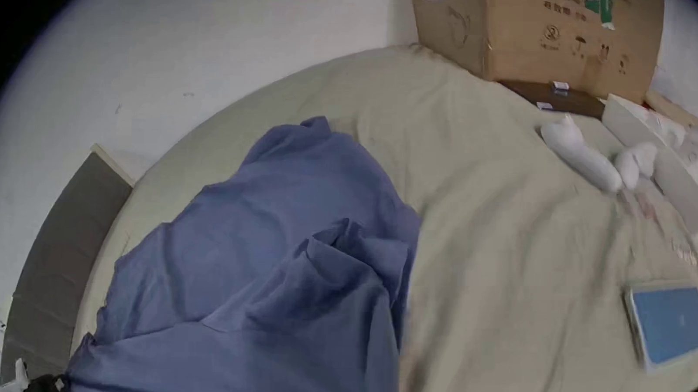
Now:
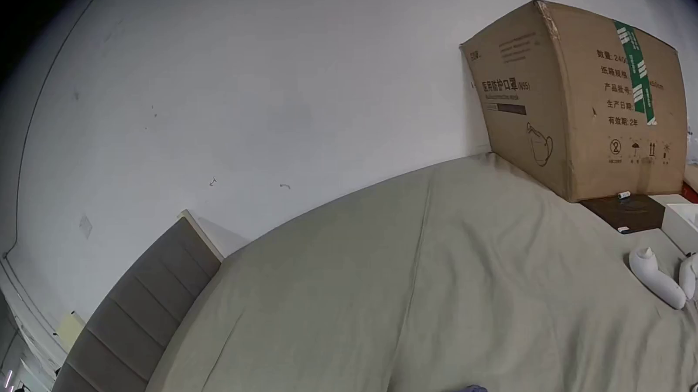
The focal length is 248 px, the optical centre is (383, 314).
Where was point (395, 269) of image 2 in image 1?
[258, 148]
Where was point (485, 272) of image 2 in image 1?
[345, 134]
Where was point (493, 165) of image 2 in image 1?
[412, 52]
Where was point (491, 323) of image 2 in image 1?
[331, 182]
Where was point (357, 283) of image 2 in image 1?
[222, 170]
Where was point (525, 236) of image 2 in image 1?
[409, 101]
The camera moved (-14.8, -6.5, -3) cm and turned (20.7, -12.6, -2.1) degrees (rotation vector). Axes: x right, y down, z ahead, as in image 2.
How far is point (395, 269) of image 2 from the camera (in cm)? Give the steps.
In image 1: (258, 148)
Lens distortion: too large to triangulate
Depth by eye ≈ 49.4 cm
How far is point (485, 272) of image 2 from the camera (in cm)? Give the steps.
In image 1: (345, 134)
Lens distortion: too large to triangulate
Depth by eye ≈ 39.6 cm
